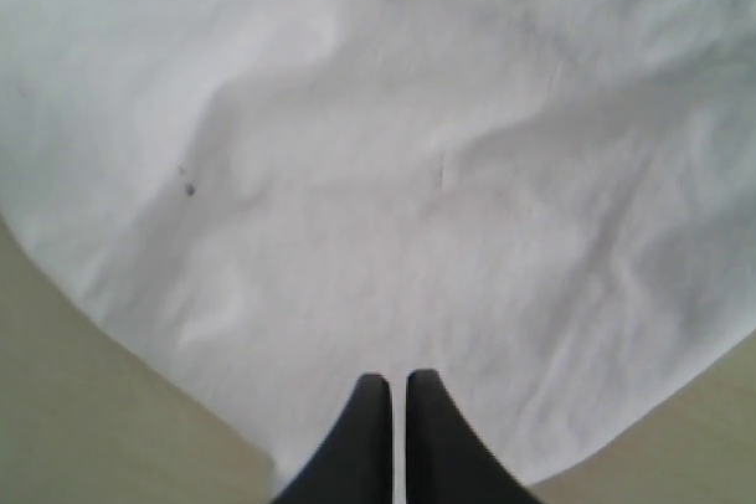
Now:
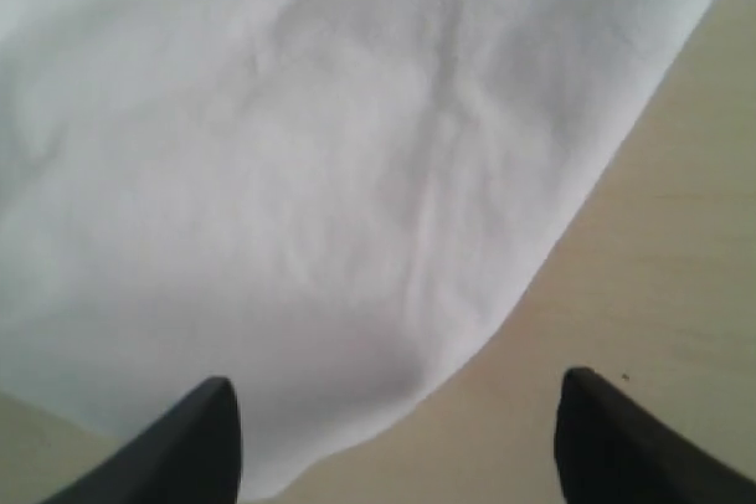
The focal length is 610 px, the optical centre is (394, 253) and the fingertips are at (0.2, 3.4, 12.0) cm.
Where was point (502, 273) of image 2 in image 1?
[607, 418]
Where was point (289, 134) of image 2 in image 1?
[457, 247]
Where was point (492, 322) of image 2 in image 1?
[584, 452]
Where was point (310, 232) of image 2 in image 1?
[457, 333]
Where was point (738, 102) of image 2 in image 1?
out of view
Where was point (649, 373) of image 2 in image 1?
out of view
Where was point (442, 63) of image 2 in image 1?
[601, 235]
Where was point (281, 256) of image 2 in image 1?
[427, 344]
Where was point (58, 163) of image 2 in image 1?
[258, 208]
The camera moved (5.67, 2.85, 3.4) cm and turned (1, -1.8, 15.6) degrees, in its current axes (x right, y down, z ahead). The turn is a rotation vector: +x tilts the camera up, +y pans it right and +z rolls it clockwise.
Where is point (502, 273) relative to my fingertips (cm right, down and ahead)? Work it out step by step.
In image 1: (607, 418)
Lens distortion: small
Corrected for the turn = (607, 418) rotated by (-1, 1.8, -15.6) degrees = (668, 364)
Disparity in x = 668 − 502 = 166 px
Pixels from centre = 668 − 394 = 274 px
Depth = (focal length × move right − pixels from centre × move ahead) ÷ disparity = (610 × 5.67 − 274 × 3.4) ÷ 166 = (3458.7 − 931.6) ÷ 166 = 2527.1 ÷ 166 = 15.2 cm
Right of the camera = (x − centre x) × depth ÷ focal length = (502 − 394) × 15.2 ÷ 610 = 2.7 cm
Down from the camera = (y − centre y) × depth ÷ focal length = (273 − 253) × 15.2 ÷ 610 = 0.5 cm
From the fingertips = (right, down, depth) − fingertips = (2.7, 0.5, 15.2) − (0.2, 3.4, 12.0) = (2.5, -2.9, 3.2) cm
Would the fingertips close on that exact spot? no
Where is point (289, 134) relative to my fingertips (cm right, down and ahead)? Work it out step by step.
In image 1: (457, 247)
Lens distortion: small
Corrected for the turn = (457, 247) rotated by (-1, 1.8, -15.6) degrees = (474, 238)
Disparity in x = 474 − 289 = 185 px
Pixels from centre = 474 − 394 = 80 px
Depth = (focal length × move right − pixels from centre × move ahead) ÷ disparity = (610 × 5.67 − 80 × 3.4) ÷ 185 = (3458.7 − 272) ÷ 185 = 3186.7 ÷ 185 = 17.2 cm
Right of the camera = (x − centre x) × depth ÷ focal length = (289 − 394) × 17.2 ÷ 610 = -3.0 cm
Down from the camera = (y − centre y) × depth ÷ focal length = (134 − 253) × 17.2 ÷ 610 = -3.4 cm
From the fingertips = (right, down, depth) − fingertips = (-3.0, -3.4, 17.2) − (0.2, 3.4, 12.0) = (-3.2, -6.8, 5.2) cm
Would the fingertips close on that exact spot? no
